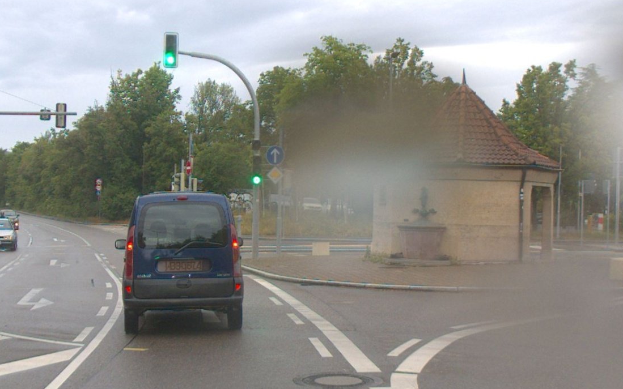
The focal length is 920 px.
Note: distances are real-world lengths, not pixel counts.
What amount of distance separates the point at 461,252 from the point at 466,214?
974mm

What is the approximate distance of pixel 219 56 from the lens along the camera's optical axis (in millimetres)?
28851

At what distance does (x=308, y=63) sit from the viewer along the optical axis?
5945cm

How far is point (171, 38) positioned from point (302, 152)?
35124 mm

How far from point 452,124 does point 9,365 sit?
18.4 m

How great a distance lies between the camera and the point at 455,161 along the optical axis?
80.5 feet

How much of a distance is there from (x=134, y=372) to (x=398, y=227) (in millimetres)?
16874

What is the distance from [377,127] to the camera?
5309cm

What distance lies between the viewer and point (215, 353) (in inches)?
410

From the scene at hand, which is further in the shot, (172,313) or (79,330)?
(79,330)

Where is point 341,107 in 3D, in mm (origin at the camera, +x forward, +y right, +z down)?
(55989, 1816, -5062)

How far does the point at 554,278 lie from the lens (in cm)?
2102

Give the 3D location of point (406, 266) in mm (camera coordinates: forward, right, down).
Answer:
(23469, 2424, 1768)

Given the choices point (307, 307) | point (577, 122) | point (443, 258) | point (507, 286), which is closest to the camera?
point (307, 307)

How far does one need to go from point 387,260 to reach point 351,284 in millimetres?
4786

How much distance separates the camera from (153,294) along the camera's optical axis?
11.3 m

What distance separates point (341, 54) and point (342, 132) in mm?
5019

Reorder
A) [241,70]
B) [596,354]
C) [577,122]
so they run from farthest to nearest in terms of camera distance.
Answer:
[577,122]
[241,70]
[596,354]

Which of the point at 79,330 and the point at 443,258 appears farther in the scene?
the point at 443,258

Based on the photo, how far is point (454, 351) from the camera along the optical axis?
10604mm

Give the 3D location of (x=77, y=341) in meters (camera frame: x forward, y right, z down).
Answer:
(11.51, -2.98, 1.78)

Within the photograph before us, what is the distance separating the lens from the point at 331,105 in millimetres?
60230

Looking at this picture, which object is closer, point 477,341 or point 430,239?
point 477,341
